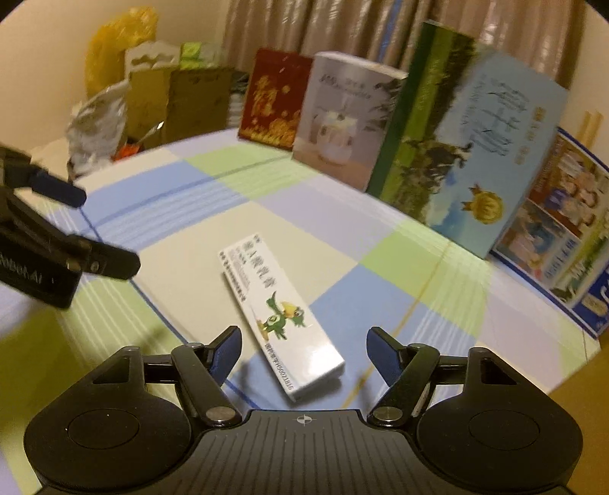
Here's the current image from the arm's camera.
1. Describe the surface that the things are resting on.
They rest on a table covered with a pastel checked cloth in blue, green, cream and lavender.
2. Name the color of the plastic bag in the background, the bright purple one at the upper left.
The bag at the upper left is yellow, not purple.
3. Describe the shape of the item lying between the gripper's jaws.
A long, narrow rectangular box
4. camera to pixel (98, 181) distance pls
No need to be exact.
About 29 cm from the camera.
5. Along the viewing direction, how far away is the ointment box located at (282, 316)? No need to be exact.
It's about 17 cm away.
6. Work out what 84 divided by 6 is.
14
